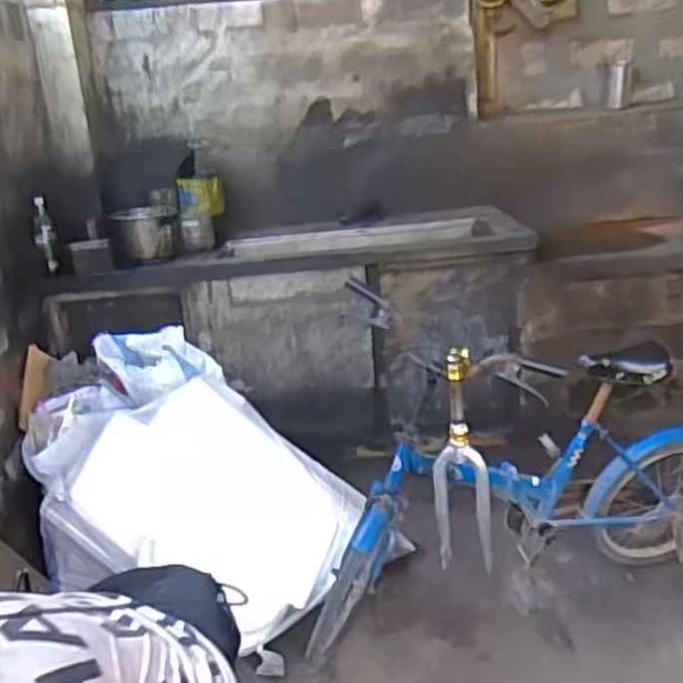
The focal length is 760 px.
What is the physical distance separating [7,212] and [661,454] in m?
2.25

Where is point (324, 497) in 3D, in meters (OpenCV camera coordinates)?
(-0.053, 0.485, 2.336)

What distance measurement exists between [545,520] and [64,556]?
4.611 feet

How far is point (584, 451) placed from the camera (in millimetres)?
2133

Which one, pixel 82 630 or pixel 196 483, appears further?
pixel 196 483

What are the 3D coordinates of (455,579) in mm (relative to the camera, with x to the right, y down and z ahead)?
(360, 749, 2372)

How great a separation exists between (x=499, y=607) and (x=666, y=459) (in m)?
0.66

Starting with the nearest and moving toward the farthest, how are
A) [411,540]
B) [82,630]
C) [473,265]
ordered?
1. [82,630]
2. [411,540]
3. [473,265]

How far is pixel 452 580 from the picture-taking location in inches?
93.71

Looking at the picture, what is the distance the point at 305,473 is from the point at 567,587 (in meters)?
0.87

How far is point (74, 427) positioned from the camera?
2.40 meters

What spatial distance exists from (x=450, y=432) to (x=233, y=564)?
0.87m

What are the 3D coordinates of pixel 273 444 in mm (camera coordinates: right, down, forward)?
(-214, 327, 2377)

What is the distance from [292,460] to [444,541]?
0.62 m

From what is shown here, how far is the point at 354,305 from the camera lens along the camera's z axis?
9.518ft

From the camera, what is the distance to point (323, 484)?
93.04 inches

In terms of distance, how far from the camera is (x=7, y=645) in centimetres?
68.9

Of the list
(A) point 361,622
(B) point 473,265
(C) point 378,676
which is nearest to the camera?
(C) point 378,676

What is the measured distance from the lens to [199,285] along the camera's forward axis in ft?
9.59

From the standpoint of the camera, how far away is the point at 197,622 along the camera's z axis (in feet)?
3.08

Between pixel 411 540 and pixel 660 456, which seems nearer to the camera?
pixel 660 456

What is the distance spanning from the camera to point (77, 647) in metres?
0.73

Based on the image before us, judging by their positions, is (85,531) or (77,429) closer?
(85,531)
